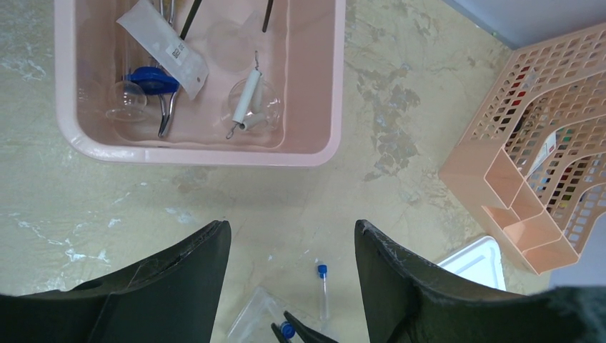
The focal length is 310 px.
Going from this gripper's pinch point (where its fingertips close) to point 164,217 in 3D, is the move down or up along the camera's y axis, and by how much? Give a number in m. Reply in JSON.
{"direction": "down", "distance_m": 0.026}

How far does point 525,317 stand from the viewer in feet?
0.129

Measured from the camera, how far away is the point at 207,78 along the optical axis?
0.368 m

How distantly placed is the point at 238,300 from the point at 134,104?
26.7 cm

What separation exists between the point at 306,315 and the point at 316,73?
33.5cm

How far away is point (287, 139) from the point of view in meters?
0.370

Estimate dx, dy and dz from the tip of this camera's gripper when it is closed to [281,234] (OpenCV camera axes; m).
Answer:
(-0.029, 0.058, 0.273)

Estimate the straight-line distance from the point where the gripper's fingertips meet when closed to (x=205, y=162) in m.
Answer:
0.117

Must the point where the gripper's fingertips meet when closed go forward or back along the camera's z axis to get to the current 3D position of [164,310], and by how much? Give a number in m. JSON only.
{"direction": "back", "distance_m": 0.069}

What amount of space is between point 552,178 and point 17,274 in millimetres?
786

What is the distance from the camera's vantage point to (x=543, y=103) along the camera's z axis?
0.581m

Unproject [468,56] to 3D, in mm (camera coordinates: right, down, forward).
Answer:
(294, -215, 557)

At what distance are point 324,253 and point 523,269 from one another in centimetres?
47.9

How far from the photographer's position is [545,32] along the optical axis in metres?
0.558

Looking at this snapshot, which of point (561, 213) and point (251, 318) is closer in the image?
point (251, 318)

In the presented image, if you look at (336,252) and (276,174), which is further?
(336,252)

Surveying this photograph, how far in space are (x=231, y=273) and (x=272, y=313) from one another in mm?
85

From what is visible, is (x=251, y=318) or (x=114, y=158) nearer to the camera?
(x=114, y=158)

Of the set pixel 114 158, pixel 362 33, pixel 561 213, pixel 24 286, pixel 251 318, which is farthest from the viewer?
pixel 561 213

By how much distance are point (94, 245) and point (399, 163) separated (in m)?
0.429

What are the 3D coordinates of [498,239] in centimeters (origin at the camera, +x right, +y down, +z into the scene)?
(37.1, 12.7, 59.2)

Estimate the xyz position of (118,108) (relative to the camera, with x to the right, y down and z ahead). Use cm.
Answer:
(-16.9, -5.8, 27.1)

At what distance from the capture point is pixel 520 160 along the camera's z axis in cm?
54.1

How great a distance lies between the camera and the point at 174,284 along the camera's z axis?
0.281 ft

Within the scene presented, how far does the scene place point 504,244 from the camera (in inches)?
23.25

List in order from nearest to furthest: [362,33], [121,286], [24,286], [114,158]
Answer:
1. [121,286]
2. [114,158]
3. [24,286]
4. [362,33]

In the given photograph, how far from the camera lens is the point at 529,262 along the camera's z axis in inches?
23.92
